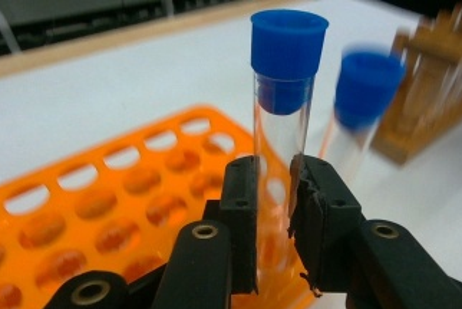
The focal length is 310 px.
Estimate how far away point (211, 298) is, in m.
0.05
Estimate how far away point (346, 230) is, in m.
0.08
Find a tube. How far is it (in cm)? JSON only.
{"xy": [287, 36], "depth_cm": 5.4}
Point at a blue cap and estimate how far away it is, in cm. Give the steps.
Pixel: (372, 72)
Opposite edges: (360, 127), (376, 51)
Size in the image = √((376 − 360)² + (127 − 51)²) = 78 px
True size ≈ 2.1 cm
Distance = focal length × true size ÷ size in the image = 310 × 2.1 ÷ 78 = 8.3 cm
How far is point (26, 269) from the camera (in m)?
0.12
